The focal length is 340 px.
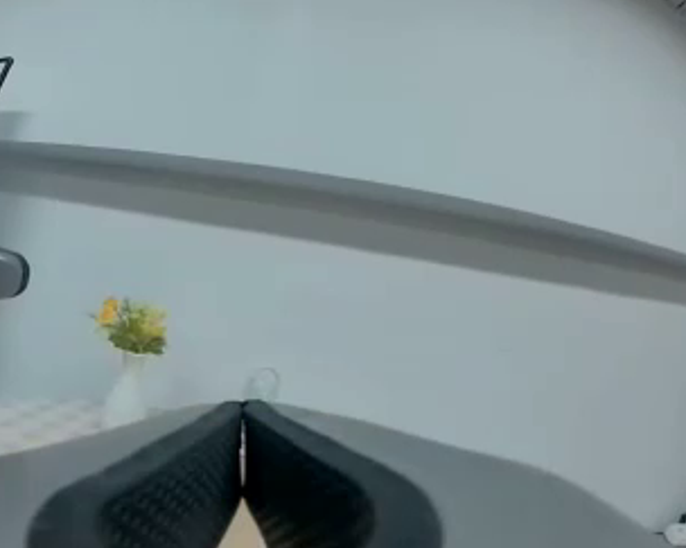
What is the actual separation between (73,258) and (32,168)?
0.442 m

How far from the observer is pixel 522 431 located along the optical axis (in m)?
1.065

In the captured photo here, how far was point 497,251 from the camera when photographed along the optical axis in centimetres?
111.2

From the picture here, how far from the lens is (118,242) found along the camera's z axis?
92.6 cm

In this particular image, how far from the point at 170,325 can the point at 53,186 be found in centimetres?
70.3

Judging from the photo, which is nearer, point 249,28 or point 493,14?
point 249,28

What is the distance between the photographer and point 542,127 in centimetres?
103.5

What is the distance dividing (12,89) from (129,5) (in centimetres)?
56.1

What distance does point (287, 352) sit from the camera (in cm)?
97.8

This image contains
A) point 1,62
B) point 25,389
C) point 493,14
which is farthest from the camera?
point 493,14

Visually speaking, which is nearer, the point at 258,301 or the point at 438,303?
the point at 258,301

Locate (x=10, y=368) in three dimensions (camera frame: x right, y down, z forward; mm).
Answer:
(-1129, 379, 811)

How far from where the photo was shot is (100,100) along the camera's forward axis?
0.805 metres

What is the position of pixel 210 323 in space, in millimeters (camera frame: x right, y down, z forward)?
(-383, 154, 952)

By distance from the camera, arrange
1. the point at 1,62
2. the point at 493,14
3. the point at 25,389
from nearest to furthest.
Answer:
the point at 1,62
the point at 25,389
the point at 493,14

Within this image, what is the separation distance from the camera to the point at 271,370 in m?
0.810

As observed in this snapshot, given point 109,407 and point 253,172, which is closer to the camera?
point 109,407

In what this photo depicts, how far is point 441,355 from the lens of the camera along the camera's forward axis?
1.047 meters

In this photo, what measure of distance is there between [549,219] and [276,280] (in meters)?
0.844

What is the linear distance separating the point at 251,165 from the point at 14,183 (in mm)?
987

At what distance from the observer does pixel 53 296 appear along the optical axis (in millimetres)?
869

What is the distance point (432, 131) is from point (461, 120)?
0.367ft

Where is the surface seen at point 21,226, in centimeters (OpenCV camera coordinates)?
(-114.8, -15.4, 86.4)
